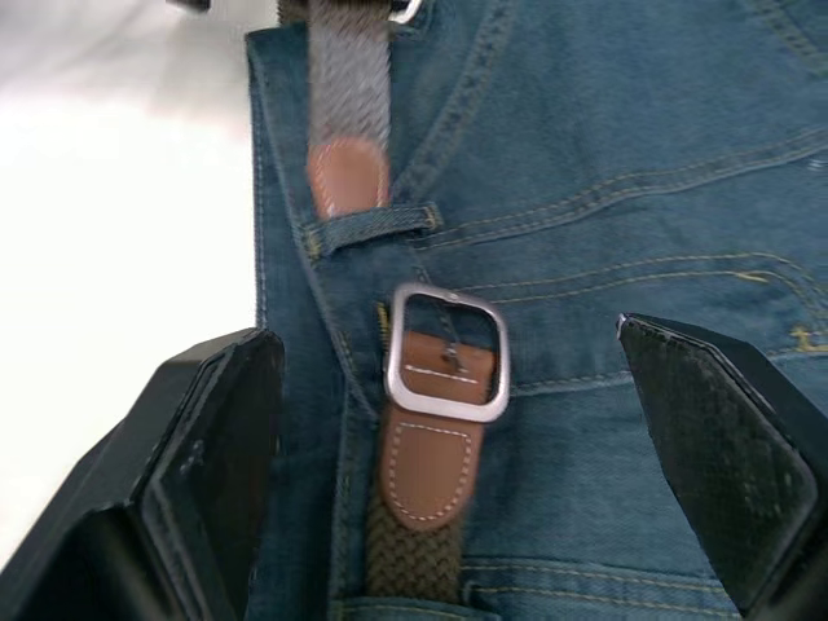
Hey, how wide's the silver buckle near (415,401)?
roughly 3.3 centimetres

